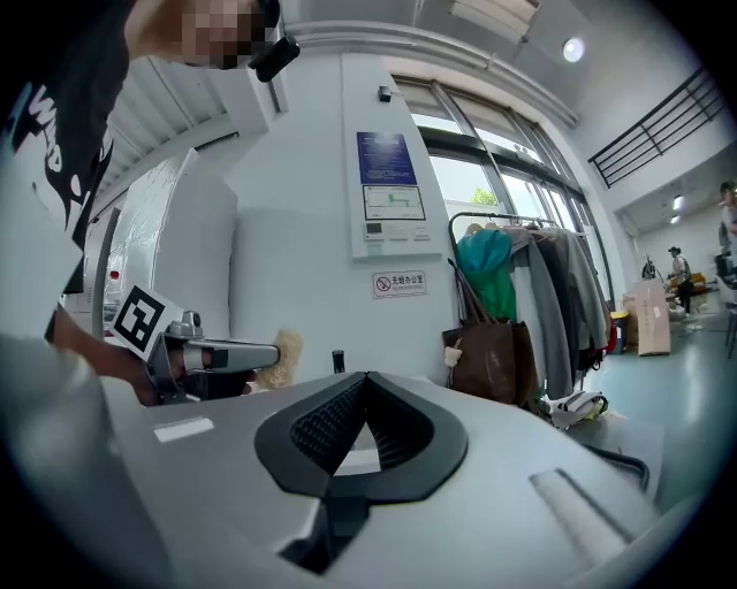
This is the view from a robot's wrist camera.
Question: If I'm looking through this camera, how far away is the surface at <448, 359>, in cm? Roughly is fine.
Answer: Roughly 64cm from the viewpoint.

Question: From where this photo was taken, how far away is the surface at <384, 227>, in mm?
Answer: Close to 774mm.

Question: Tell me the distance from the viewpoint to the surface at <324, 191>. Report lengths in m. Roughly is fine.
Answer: It's roughly 0.81m from the lens.

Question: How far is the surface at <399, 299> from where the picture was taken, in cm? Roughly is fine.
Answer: The camera is 77cm from the surface at <399, 299>.

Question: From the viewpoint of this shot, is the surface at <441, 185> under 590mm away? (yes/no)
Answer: No

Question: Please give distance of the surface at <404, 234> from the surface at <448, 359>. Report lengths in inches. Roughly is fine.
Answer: Just about 23in.

